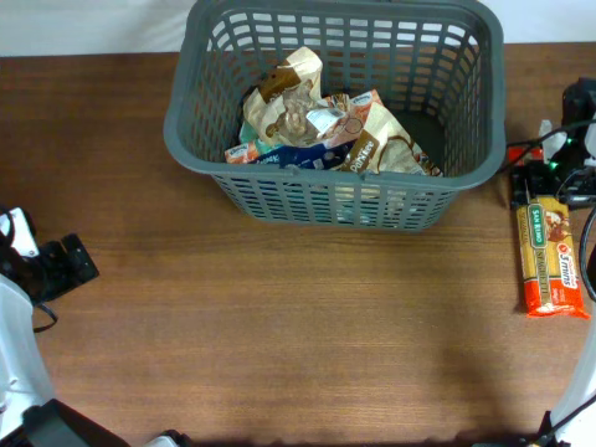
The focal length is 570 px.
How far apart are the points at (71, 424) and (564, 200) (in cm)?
73.8
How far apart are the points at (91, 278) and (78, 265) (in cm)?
2.4
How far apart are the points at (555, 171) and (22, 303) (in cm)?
70.9
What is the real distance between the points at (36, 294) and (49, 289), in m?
0.038
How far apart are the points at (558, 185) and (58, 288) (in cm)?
71.2
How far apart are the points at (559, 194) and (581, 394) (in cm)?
33.2
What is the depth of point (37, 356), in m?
0.500
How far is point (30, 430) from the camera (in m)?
0.403
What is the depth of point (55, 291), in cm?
71.6
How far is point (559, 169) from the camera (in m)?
0.832
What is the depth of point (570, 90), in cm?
83.3
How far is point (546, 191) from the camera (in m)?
0.867
